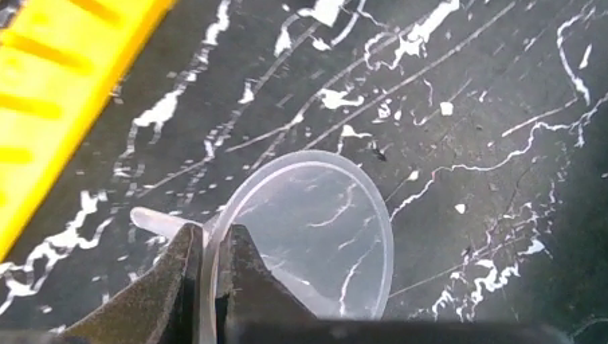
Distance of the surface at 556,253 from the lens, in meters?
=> 0.280
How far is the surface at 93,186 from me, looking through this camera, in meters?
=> 0.333
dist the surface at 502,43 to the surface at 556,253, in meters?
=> 0.101
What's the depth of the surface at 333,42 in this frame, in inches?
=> 12.0
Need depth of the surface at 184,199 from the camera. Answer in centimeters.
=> 32.1
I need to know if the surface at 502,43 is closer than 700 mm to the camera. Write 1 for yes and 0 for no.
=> 1
